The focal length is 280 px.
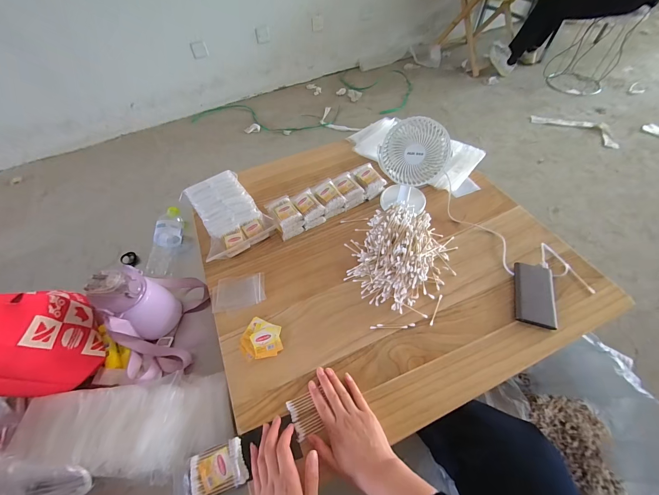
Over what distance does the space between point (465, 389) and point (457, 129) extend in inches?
69.19

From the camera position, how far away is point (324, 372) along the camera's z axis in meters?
0.494

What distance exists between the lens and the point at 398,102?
2.085 meters

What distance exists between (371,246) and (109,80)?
2169 mm

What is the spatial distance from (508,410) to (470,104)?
7.229ft

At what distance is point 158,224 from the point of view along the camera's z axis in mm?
719

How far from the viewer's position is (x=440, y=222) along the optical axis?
2.316 feet

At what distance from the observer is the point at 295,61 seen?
89.28 inches

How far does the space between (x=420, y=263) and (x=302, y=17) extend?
231.1 cm

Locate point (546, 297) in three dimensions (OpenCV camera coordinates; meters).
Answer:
(0.436, 0.101, 0.561)

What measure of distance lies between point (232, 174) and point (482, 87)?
2.307 meters

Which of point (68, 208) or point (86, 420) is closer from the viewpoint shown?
point (86, 420)

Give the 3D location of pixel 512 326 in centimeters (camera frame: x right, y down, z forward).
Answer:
(34.7, 14.9, 53.0)

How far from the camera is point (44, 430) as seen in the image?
0.460 m

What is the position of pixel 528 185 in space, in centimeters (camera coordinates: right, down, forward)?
(110.5, -34.2, 155.2)

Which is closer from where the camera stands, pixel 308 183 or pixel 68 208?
pixel 308 183

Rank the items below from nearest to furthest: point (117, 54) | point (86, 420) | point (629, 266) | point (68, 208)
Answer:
1. point (86, 420)
2. point (629, 266)
3. point (68, 208)
4. point (117, 54)

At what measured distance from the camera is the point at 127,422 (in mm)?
468

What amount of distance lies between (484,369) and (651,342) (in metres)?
1.104

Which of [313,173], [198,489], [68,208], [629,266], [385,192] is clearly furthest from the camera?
[68,208]

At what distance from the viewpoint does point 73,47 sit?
5.397ft

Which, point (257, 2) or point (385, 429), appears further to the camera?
point (257, 2)

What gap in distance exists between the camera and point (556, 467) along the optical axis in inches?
15.16
